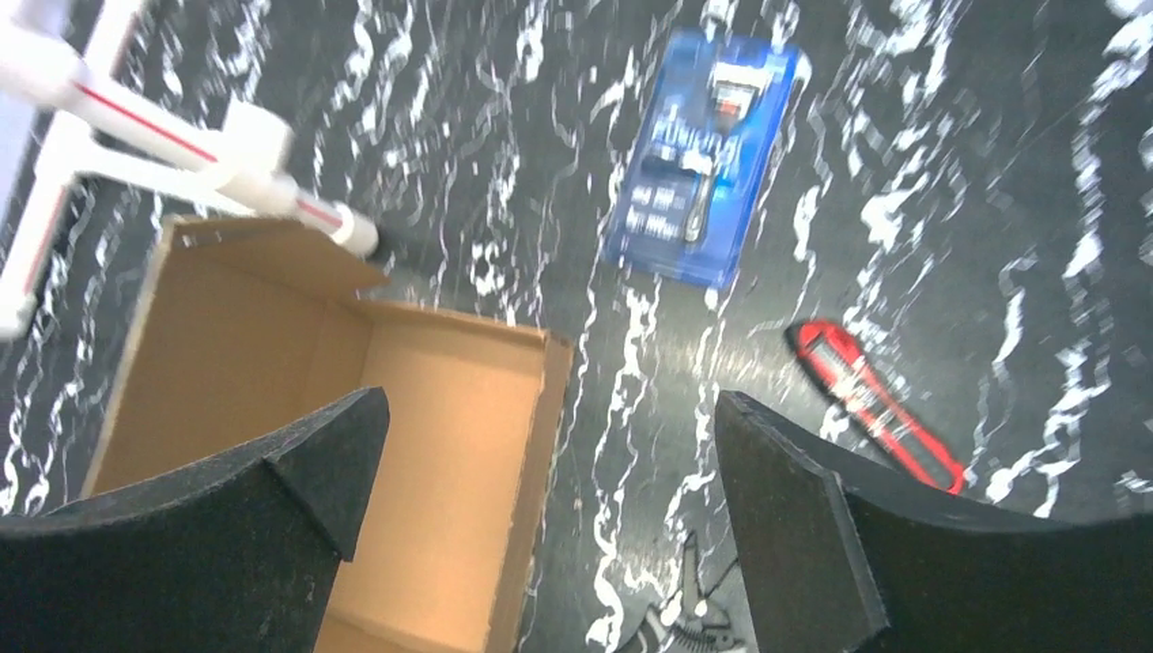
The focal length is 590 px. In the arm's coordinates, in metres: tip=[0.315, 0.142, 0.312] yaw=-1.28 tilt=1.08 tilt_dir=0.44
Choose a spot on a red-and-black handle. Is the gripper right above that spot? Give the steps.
Red-and-black handle: at (827, 347)
Where the gripper would land: (671, 428)
Gap right in the picture ~ 0.110 m
Gap up in the picture ~ 0.053 m
Picture right, in the arm's axes = (cos(yaw), sin(yaw)) = (cos(-1.28), sin(-1.28)) = (0.287, -0.958)
Picture up, in the arm's axes = (-sin(yaw), cos(yaw)) = (0.958, 0.287)
Move = gap right * picture right + gap up * picture up = 0.110 * (0.287, -0.958) + 0.053 * (0.958, 0.287) = (0.082, -0.090) m
Goal = tip + move = (0.315, 0.142) + (0.082, -0.090) = (0.397, 0.052) m
Length of the move = sqrt(0.082**2 + (-0.090)**2) = 0.122 m
Lined up (within 0.02 m)? 0.122 >= 0.02, so no
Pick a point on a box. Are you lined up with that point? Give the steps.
Box: at (257, 339)
Where the gripper would land: (671, 428)
Gap right in the picture ~ -0.249 m
Gap up in the picture ~ 0.058 m
Picture right, in the arm's axes = (cos(yaw), sin(yaw)) = (cos(-1.28), sin(-1.28)) = (0.287, -0.958)
Picture up, in the arm's axes = (-sin(yaw), cos(yaw)) = (0.958, 0.287)
Move = gap right * picture right + gap up * picture up = -0.249 * (0.287, -0.958) + 0.058 * (0.958, 0.287) = (-0.016, 0.255) m
Goal = tip + move = (0.315, 0.142) + (-0.016, 0.255) = (0.299, 0.397) m
Length of the move = sqrt((-0.016)**2 + 0.255**2) = 0.256 m
Lined up (within 0.02 m)? 0.256 >= 0.02, so no
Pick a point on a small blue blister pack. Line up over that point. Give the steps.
Small blue blister pack: at (679, 223)
Where the gripper would land: (671, 428)
Gap right in the picture ~ 0.012 m
Gap up in the picture ~ 0.156 m
Picture right, in the arm's axes = (cos(yaw), sin(yaw)) = (cos(-1.28), sin(-1.28)) = (0.287, -0.958)
Picture up, in the arm's axes = (-sin(yaw), cos(yaw)) = (0.958, 0.287)
Move = gap right * picture right + gap up * picture up = 0.012 * (0.287, -0.958) + 0.156 * (0.958, 0.287) = (0.153, 0.033) m
Goal = tip + move = (0.315, 0.142) + (0.153, 0.033) = (0.468, 0.175) m
Length of the move = sqrt(0.153**2 + 0.033**2) = 0.157 m
Lined up already (within 0.02 m)? 0.157 >= 0.02, so no
